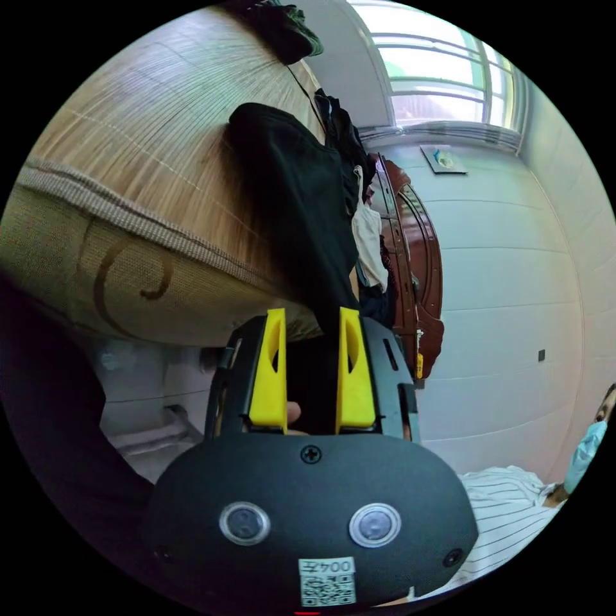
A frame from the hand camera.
(1) Find out if pixel 410,324 is farther than 300 centimetres from the camera
Answer yes or no.
Solution: no
(2) Find out if pixel 401,190 is farther than 68 centimetres from the camera
Answer yes or no.
Solution: yes
(3) Find out if pixel 241,397 is farther than 10 centimetres from the camera
Answer yes or no.
Solution: no
(4) Find out if pixel 438,324 is farther than 80 centimetres from the camera
Answer yes or no.
Solution: yes
(5) Find out if pixel 360,425 is farther than 8.8 centimetres from the camera
Answer yes or no.
Solution: no
(6) Find out if pixel 394,190 is farther than 320 centimetres from the camera
Answer yes or no.
Solution: no
(7) How far does pixel 400,298 lie from the point of view of this shot? Give it in cm.
Solution: around 131 centimetres
(8) Estimate the distance that separates pixel 360,425 and pixel 438,324. Give it in cm.
Solution: around 164 centimetres
